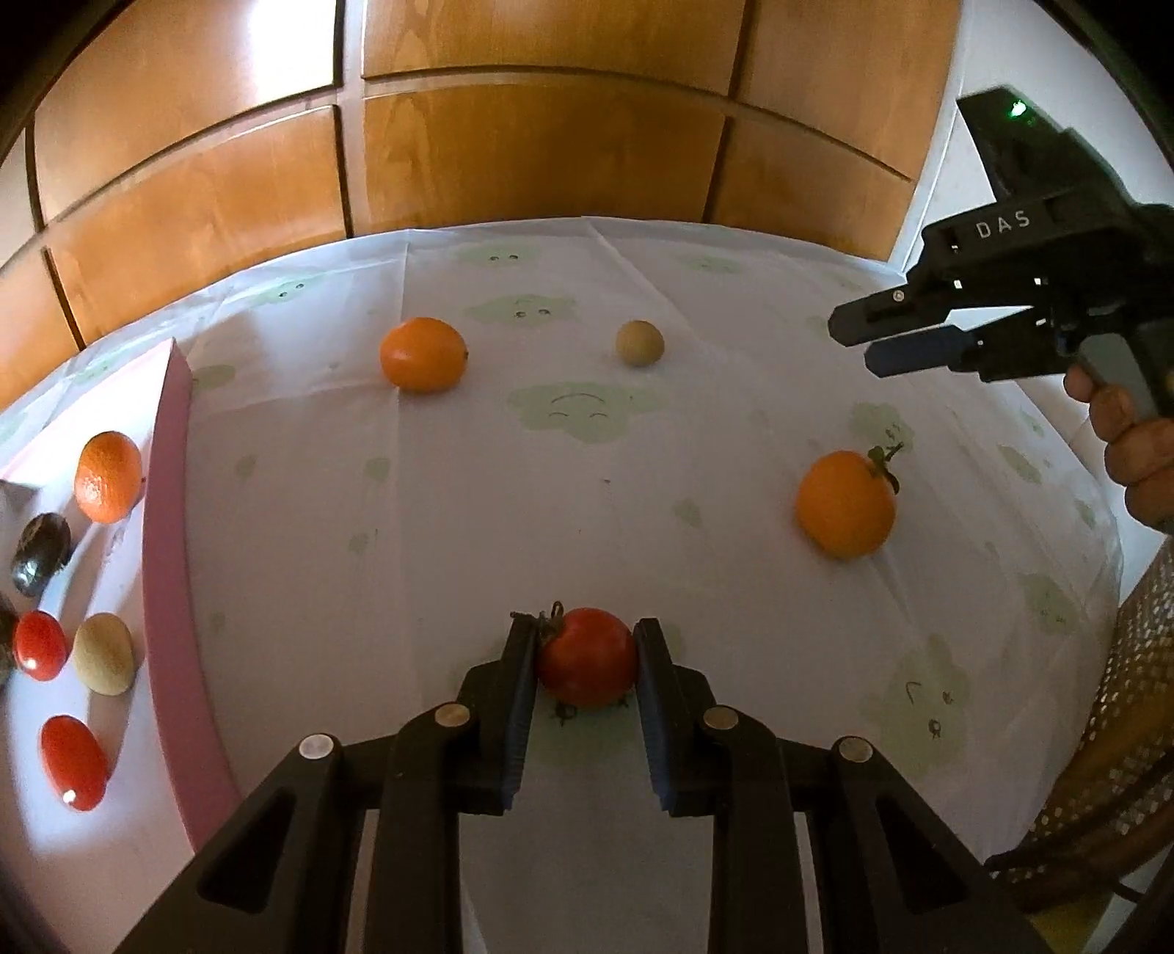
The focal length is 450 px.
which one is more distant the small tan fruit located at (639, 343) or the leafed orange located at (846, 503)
The small tan fruit
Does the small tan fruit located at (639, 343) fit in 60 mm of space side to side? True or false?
True
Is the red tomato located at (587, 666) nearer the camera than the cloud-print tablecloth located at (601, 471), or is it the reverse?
The red tomato
